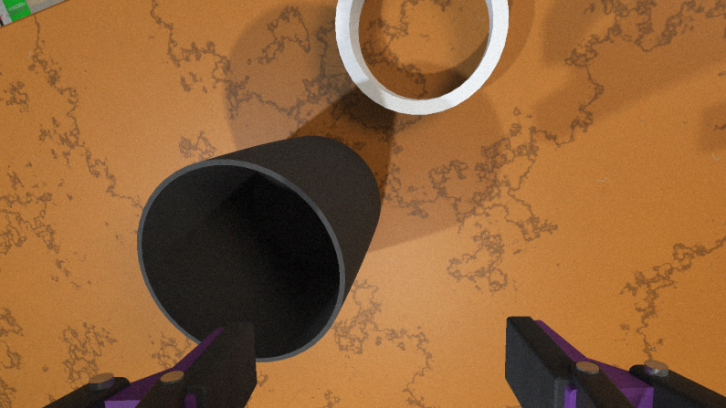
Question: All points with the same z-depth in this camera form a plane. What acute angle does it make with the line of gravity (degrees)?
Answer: 70 degrees

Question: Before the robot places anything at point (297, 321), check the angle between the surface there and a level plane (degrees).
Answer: 89 degrees

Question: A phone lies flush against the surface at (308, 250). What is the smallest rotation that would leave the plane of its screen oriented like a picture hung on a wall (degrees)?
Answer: 90 degrees

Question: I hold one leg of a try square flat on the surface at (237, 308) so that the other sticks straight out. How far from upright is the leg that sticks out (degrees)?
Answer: 89 degrees

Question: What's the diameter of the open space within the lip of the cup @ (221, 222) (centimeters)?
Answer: 9 cm

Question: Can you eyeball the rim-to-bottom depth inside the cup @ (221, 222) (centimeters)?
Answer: 11 cm

